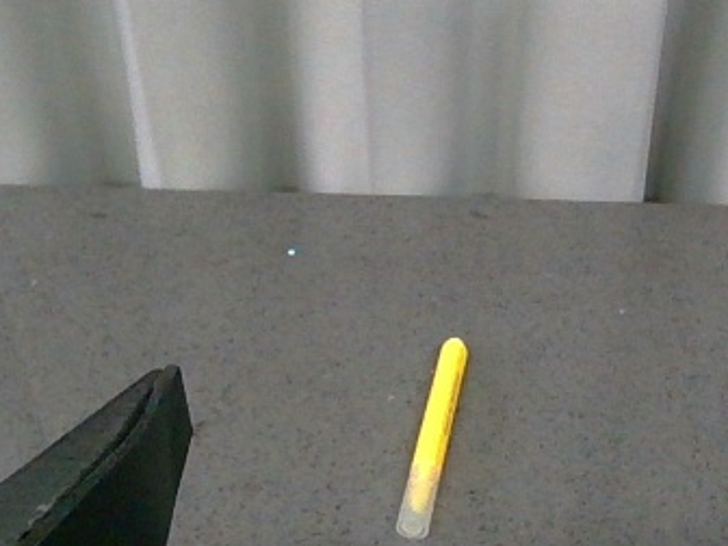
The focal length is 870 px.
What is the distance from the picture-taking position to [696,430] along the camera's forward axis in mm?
459

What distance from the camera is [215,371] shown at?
0.511 meters

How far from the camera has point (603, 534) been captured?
0.409 metres

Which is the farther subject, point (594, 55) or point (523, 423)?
point (594, 55)

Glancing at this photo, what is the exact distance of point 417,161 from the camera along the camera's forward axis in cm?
65.5

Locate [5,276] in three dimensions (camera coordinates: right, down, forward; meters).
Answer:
(-0.235, 0.001, 0.594)

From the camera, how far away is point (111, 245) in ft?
2.036

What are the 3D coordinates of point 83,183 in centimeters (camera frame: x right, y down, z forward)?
(-22.6, -7.4, 72.4)

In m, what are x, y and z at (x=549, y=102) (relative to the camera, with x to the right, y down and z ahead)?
(0.135, -0.124, 0.613)

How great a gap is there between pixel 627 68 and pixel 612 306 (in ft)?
0.557

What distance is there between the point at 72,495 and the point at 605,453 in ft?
1.333

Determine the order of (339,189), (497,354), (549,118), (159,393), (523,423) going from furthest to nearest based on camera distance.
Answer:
(339,189)
(549,118)
(497,354)
(523,423)
(159,393)

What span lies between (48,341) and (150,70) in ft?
0.667

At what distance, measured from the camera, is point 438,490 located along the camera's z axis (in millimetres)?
433

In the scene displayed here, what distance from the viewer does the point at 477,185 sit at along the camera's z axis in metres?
0.677

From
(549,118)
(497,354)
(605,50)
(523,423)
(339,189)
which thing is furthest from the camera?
(339,189)

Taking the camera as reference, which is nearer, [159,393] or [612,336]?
[159,393]

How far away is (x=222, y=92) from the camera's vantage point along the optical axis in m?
0.645

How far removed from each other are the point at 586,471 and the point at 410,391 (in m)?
0.107

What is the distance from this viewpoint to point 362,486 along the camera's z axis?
17.24 inches

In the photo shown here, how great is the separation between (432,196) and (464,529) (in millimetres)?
313

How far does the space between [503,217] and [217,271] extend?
0.212m

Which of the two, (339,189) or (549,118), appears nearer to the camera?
(549,118)
